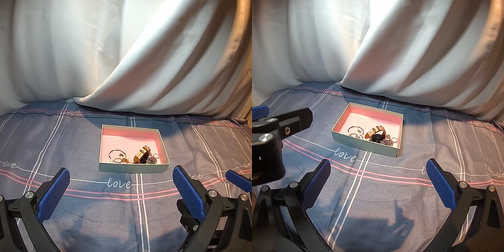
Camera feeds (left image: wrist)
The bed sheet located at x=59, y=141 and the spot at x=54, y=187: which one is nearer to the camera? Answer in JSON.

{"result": "spot at x=54, y=187"}

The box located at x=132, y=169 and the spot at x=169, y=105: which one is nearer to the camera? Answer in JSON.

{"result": "box located at x=132, y=169"}

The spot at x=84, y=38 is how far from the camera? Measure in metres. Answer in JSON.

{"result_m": 0.334}

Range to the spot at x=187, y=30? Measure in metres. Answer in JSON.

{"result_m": 0.241}

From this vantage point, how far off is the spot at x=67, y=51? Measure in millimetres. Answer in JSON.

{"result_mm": 340}

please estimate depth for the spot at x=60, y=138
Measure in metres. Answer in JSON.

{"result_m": 0.411}

